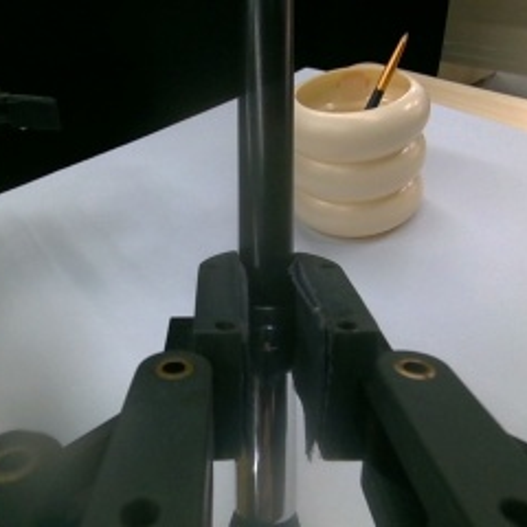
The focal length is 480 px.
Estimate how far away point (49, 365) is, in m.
0.320
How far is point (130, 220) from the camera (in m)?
0.439
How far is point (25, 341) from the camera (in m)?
0.342
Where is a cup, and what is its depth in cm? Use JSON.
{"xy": [361, 148], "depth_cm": 30.5}
